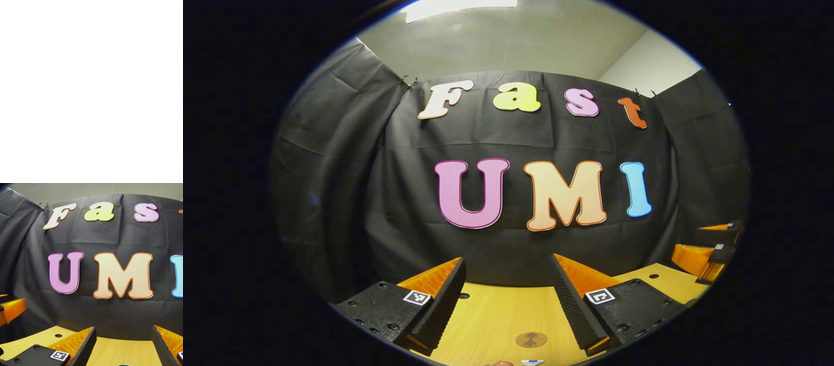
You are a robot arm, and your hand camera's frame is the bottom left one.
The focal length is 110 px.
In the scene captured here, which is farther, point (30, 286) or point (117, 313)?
point (30, 286)

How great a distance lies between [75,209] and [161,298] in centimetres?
99.6

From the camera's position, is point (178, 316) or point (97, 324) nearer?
point (178, 316)

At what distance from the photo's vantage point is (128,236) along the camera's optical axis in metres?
0.674

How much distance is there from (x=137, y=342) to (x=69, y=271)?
27.19 inches

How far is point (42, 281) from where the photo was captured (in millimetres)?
759

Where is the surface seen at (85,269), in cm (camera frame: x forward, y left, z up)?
(72.3, 3.8, 3.4)

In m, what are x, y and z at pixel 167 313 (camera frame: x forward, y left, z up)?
(0.505, -0.437, -0.271)

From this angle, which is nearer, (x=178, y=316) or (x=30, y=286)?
(x=178, y=316)

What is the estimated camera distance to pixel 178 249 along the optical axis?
537 millimetres

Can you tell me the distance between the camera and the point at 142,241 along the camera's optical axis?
2.076ft

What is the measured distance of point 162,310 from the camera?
1.712 feet

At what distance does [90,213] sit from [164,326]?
1058 millimetres

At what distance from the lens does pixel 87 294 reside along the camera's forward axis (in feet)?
2.332

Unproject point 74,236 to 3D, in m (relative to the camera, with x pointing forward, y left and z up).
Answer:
(0.753, 0.138, 0.308)

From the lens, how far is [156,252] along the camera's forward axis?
1.929 ft

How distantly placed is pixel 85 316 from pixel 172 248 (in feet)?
2.589

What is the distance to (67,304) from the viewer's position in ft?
2.502

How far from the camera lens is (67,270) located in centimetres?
75.7

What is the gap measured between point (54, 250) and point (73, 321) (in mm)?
583

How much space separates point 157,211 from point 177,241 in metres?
0.349
